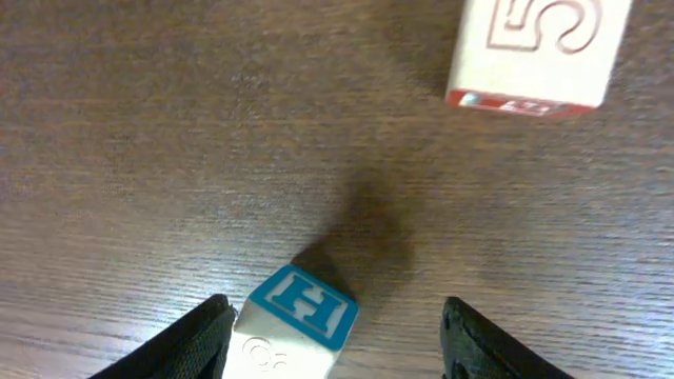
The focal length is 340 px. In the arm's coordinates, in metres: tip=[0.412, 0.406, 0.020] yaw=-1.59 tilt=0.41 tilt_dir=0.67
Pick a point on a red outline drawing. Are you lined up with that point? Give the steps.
Red outline drawing: pixel (513, 26)
Spot straight below the gripper: (353, 280)
Gap right in the picture ~ 0.040 m
Gap up in the picture ~ 0.071 m
Picture right, in the arm's axes = (cos(yaw), sin(yaw)) = (cos(-1.59), sin(-1.59)) = (-0.019, -1.000)
Picture up, in the arm's axes = (-sin(yaw), cos(yaw)) = (1.000, -0.019)
Move = gap right * picture right + gap up * picture up = 0.040 * (-0.019, -1.000) + 0.071 * (1.000, -0.019) = (0.070, -0.041) m
Target = tip + move = (0.412, 0.406) + (0.070, -0.041) = (0.482, 0.365) m
Length of the move = sqrt(0.070**2 + (-0.041)**2) = 0.081 m
Lined up (within 0.02 m)? 0.081 >= 0.02, so no
